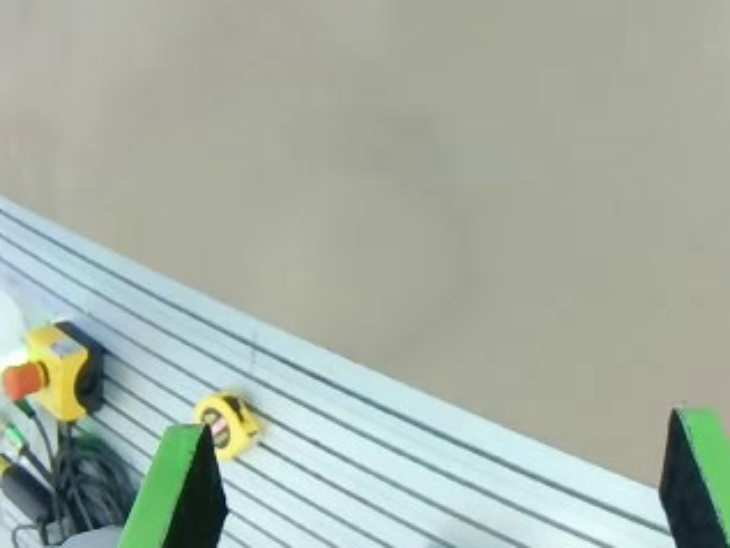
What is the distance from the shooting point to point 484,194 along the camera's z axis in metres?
0.40

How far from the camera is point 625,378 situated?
37.0 centimetres

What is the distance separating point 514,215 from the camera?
0.39m

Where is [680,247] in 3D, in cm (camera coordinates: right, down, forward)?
(13.6, -1.0, 34.2)

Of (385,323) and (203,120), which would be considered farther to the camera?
(203,120)

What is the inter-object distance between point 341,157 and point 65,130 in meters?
0.27

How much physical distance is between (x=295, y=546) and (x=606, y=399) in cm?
45.0

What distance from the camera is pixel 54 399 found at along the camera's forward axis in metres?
0.84

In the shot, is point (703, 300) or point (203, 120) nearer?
point (703, 300)

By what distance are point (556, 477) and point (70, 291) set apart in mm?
577

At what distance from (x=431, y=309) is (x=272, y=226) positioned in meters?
0.12

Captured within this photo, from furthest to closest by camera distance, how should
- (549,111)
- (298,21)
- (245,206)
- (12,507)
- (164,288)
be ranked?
(12,507)
(164,288)
(245,206)
(298,21)
(549,111)

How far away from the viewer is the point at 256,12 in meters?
0.46

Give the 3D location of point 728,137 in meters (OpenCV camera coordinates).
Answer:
(0.150, -0.055, 0.319)

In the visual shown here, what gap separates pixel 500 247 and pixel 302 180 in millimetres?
128

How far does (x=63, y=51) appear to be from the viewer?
0.59 metres

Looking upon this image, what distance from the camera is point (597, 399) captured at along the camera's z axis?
0.38 m

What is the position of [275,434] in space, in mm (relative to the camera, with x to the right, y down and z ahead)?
(-80, 142, 727)

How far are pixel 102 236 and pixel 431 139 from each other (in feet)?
0.97

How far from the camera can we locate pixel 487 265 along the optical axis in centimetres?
40.4

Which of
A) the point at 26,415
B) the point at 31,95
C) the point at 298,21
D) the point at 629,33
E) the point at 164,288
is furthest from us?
the point at 26,415

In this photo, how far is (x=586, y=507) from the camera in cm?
54.7

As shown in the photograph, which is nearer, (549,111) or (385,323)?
(549,111)
